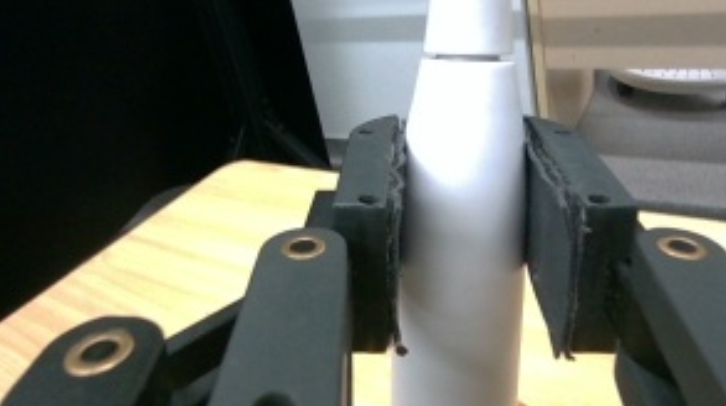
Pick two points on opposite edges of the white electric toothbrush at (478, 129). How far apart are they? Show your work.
Real span ≈ 2.0 cm
Endpoints: (407, 126), (521, 132)
Span in the image = √((521 − 407)² + (132 − 126)²) = 114 px
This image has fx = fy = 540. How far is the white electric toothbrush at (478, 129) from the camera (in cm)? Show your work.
Distance = focal length × real span / span in the image = 540 × 2.0 / 114 = 9.5 cm
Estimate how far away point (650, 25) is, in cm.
119.0
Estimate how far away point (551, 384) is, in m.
0.271
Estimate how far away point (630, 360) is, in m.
0.072
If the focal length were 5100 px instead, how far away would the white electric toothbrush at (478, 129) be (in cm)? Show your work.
Distance = focal length × real span / span in the image = 5100 × 2.0 / 114 = 89.5 cm
